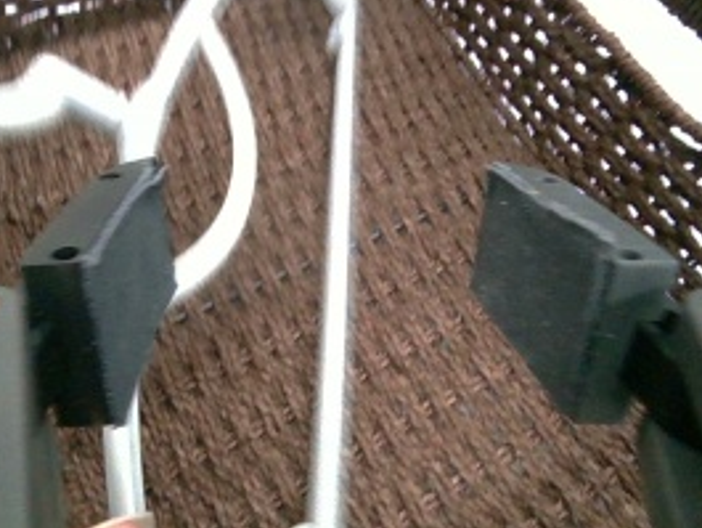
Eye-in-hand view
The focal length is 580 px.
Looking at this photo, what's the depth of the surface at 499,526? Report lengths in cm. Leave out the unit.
21.9
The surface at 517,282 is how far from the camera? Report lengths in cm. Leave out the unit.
10.6
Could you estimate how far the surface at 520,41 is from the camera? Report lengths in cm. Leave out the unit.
28.9
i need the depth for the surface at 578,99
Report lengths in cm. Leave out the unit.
27.2
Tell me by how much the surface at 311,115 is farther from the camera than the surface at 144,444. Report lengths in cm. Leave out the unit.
8.0
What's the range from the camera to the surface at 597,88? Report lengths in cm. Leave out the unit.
26.2
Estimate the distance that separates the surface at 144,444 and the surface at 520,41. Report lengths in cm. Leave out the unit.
25.1
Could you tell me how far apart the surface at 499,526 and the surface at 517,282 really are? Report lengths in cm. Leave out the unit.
14.8
